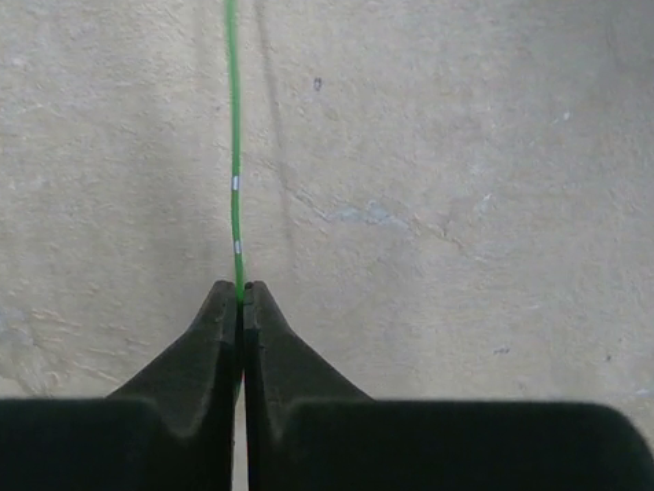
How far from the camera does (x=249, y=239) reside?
0.155 m

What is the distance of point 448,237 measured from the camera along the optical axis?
0.162 m

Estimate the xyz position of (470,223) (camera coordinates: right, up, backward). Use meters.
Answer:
(0.036, 0.006, -0.161)

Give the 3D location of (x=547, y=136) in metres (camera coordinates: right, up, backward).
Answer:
(0.053, 0.027, -0.154)

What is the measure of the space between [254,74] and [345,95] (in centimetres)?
2.2

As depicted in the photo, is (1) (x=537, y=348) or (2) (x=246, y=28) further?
(1) (x=537, y=348)

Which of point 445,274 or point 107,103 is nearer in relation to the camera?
point 107,103

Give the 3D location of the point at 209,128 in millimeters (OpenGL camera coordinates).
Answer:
(-29, 28, -142)

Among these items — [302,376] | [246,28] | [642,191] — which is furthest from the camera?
[642,191]

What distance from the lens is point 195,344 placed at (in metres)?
0.098

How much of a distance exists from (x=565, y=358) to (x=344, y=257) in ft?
0.241

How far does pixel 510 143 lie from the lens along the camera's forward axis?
0.154m

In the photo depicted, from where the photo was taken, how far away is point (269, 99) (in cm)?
14.1

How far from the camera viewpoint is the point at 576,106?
152 mm

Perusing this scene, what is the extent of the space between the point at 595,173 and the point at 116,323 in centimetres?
13.2

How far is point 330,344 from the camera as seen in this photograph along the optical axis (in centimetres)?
17.1

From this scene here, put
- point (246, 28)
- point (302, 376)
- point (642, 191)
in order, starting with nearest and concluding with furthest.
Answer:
point (302, 376)
point (246, 28)
point (642, 191)

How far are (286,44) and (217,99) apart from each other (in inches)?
0.80

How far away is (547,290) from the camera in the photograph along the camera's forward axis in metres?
0.172

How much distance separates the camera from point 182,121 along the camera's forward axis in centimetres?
14.0

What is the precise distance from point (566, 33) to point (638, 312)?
8.2 cm

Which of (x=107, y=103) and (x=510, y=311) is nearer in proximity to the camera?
(x=107, y=103)

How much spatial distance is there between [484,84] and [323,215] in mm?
49
